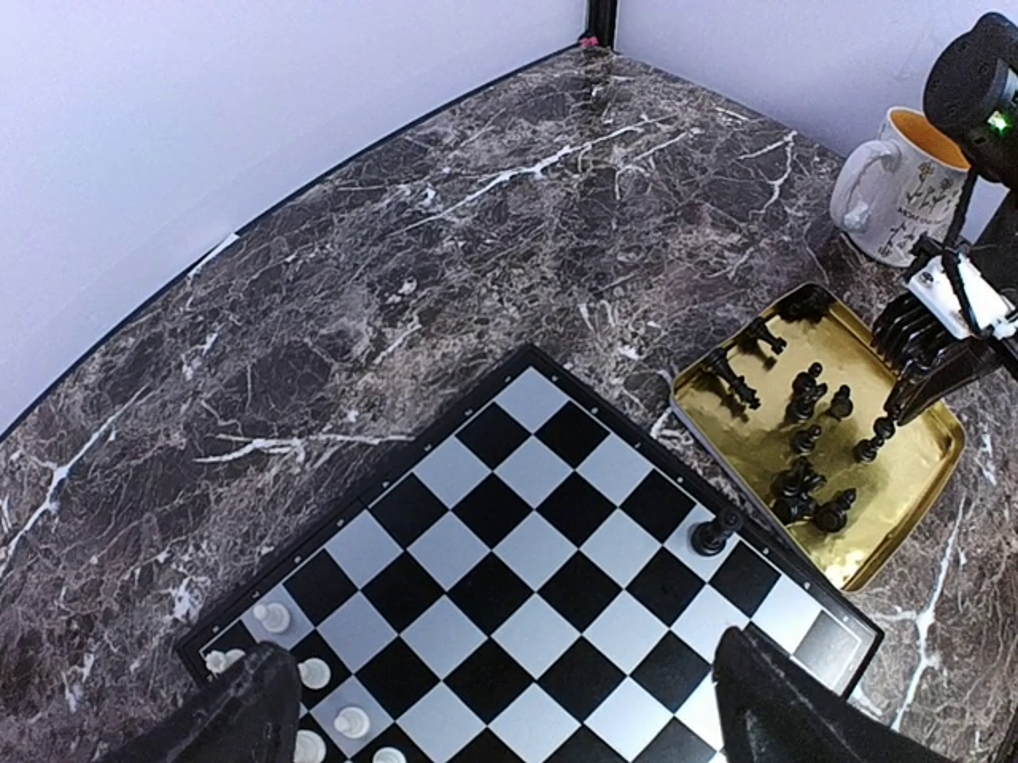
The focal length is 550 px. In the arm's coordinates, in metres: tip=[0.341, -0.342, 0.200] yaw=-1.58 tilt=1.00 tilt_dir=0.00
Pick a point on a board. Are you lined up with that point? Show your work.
Board: pixel (511, 600)
Going straight down, the gripper lands at: (514, 691)
Gap right in the image ≈ 0.000 m
Gap up in the image ≈ 0.047 m
Image right, in the arm's axes = (cos(yaw), sin(yaw)) = (cos(-1.58), sin(-1.58)) = (-0.009, -1.000)
Image up, in the arm's axes = (-sin(yaw), cos(yaw)) = (1.000, -0.009)
Move = gap right × image right + gap up × image up = 0.000 × (-0.009, -1.000) + 0.047 × (1.000, -0.009) = (0.047, 0.000) m
New position = tip + move = (0.341, -0.342) + (0.047, 0.000) = (0.388, -0.342) m
Distance to move = √(0.047² + 0.000²) = 0.047 m
Lined up (within 0.02 m)? 0.047 ≥ 0.02, so no
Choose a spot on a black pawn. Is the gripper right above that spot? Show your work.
Black pawn: pixel (711, 533)
Going straight down, the gripper lands at: (514, 691)
Gap right in the image ≈ 0.101 m
Gap up in the image ≈ 0.071 m
Image right, in the arm's axes = (cos(yaw), sin(yaw)) = (cos(-1.58), sin(-1.58)) = (-0.009, -1.000)
Image up, in the arm's axes = (-sin(yaw), cos(yaw)) = (1.000, -0.009)
Move = gap right × image right + gap up × image up = 0.101 × (-0.009, -1.000) + 0.071 × (1.000, -0.009) = (0.070, -0.102) m
New position = tip + move = (0.341, -0.342) + (0.070, -0.102) = (0.411, -0.444) m
Distance to move = √(0.070² + (-0.102)²) = 0.124 m
Lined up (within 0.02 m)? 0.124 ≥ 0.02, so no
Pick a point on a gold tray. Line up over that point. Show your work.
Gold tray: pixel (899, 485)
Going straight down, the gripper lands at: (514, 691)
Gap right in the image ≈ 0.257 m
Gap up in the image ≈ 0.094 m
Image right, in the arm's axes = (cos(yaw), sin(yaw)) = (cos(-1.58), sin(-1.58)) = (-0.009, -1.000)
Image up, in the arm's axes = (-sin(yaw), cos(yaw)) = (1.000, -0.009)
Move = gap right × image right + gap up × image up = 0.257 × (-0.009, -1.000) + 0.094 × (1.000, -0.009) = (0.092, -0.258) m
New position = tip + move = (0.341, -0.342) + (0.092, -0.258) = (0.433, -0.600) m
Distance to move = √(0.092² + (-0.258)²) = 0.274 m
Lined up to begin with (within 0.02 m)? 0.274 ≥ 0.02, so no
